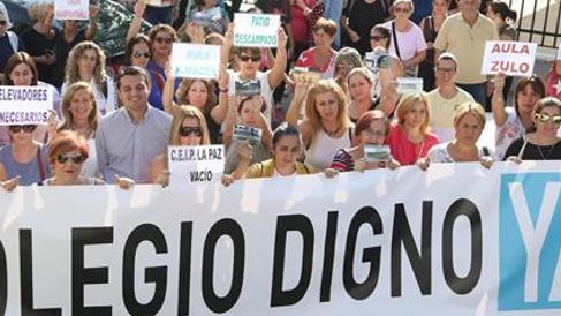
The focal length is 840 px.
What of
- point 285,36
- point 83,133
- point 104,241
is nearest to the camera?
point 104,241

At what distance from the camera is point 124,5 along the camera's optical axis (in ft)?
35.8

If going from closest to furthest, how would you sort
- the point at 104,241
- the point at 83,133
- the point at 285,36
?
the point at 104,241
the point at 83,133
the point at 285,36

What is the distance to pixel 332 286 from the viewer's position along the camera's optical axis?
503cm

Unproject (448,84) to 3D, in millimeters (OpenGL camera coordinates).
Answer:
(1304, 572, -6690)

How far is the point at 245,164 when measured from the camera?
5.28 m

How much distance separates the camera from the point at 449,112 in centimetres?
661

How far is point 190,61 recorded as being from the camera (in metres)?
6.04

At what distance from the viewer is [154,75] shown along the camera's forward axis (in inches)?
284

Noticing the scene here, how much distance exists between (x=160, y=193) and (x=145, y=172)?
0.87 m

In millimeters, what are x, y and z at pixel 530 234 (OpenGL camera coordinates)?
(1500, -459, -5252)

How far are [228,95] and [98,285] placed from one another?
2098 millimetres

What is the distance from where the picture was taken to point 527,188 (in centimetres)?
520

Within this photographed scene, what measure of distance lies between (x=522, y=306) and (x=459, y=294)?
43 centimetres

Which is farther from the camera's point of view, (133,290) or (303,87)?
(303,87)

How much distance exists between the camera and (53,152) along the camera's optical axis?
14.9ft

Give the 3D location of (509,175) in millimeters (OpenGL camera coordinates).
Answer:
(1363, -104, -5181)

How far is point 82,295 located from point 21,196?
662mm

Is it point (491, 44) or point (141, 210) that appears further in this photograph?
point (491, 44)

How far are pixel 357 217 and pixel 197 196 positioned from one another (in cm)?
96

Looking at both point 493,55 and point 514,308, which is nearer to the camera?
point 514,308

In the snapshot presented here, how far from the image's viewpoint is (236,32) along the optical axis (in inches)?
271

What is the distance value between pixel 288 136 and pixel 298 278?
0.83m
